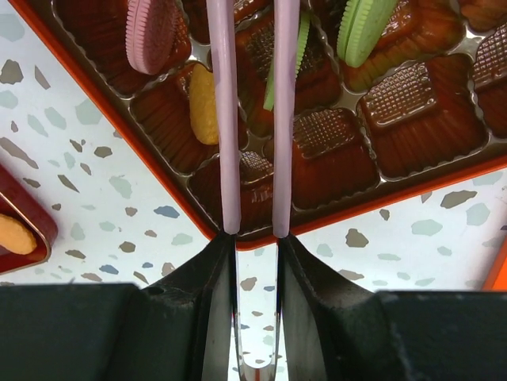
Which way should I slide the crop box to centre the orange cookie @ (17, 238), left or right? left
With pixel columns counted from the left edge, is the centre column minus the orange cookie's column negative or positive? positive
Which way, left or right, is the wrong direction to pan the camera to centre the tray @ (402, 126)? left
